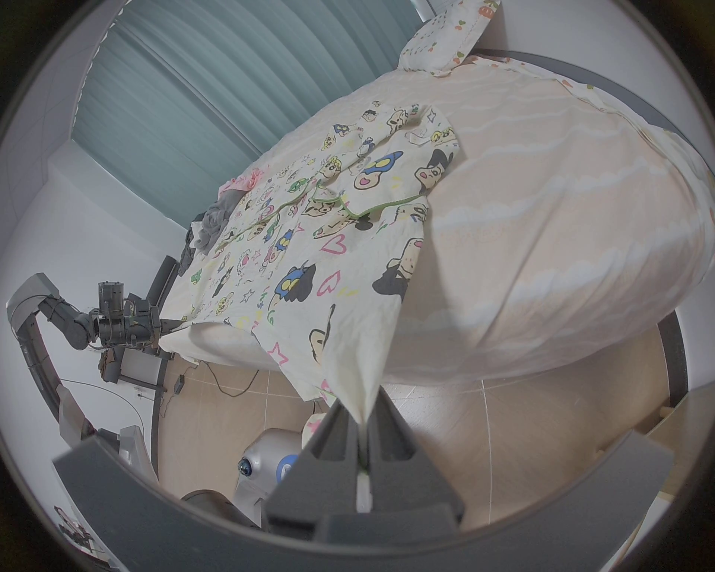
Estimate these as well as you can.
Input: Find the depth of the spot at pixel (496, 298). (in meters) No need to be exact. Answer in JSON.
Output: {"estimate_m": 0.11}
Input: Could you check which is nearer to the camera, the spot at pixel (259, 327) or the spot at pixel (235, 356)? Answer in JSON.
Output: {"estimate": "spot at pixel (259, 327)"}
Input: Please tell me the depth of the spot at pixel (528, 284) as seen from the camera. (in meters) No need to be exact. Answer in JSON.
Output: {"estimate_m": 0.10}
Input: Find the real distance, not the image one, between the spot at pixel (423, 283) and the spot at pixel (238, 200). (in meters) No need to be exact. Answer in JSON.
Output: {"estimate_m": 0.83}
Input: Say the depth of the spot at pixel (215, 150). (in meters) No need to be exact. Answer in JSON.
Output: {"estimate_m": 1.29}
